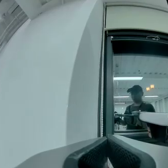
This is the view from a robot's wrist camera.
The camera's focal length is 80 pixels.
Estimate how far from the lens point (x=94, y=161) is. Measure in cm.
around 5.9 cm

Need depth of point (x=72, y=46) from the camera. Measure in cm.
around 21.0 cm

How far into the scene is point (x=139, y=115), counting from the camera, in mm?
around 151 mm

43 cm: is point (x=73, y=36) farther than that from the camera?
nope

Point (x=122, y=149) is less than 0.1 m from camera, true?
yep

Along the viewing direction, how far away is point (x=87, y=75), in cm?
around 27.4 cm

